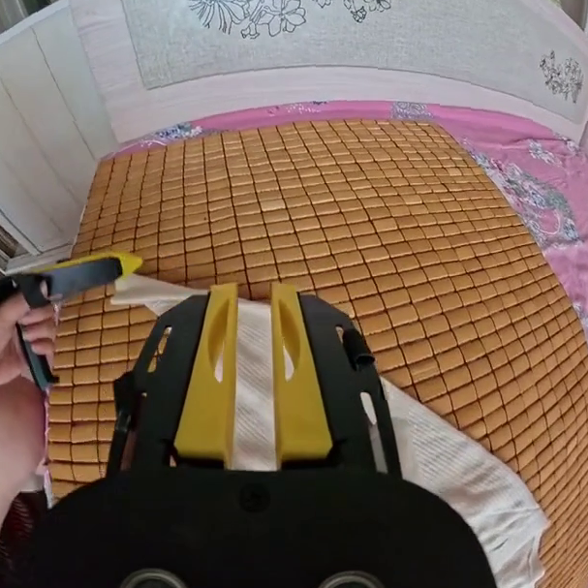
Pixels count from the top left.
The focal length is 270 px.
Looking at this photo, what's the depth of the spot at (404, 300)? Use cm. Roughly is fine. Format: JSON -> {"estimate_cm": 36}
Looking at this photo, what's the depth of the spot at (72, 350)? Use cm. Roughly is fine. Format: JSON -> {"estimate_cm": 29}
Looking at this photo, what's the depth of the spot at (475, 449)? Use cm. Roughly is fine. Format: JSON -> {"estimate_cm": 26}
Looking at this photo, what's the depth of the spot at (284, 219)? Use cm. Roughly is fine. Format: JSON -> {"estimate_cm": 42}
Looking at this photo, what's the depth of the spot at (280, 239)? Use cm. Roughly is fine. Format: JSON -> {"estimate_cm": 40}
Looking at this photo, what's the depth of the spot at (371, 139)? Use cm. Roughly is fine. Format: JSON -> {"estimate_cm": 56}
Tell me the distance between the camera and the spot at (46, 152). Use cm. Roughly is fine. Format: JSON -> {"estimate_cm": 60}
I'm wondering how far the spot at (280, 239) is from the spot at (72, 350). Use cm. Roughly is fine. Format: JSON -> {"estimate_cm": 34}
